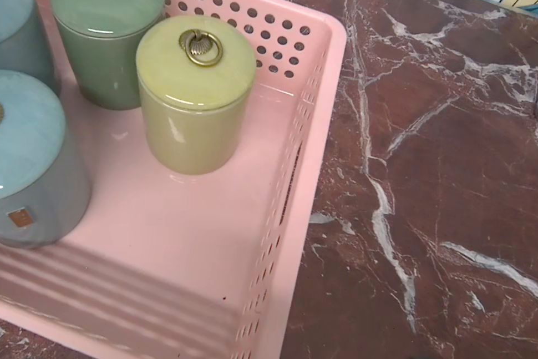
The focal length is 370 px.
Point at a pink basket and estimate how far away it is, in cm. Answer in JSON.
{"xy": [161, 290], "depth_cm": 26.1}
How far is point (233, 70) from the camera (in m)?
0.24
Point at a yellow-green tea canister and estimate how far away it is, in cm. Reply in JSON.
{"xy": [194, 56], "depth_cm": 23.1}
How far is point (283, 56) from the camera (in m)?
0.32
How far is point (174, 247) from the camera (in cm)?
27.6
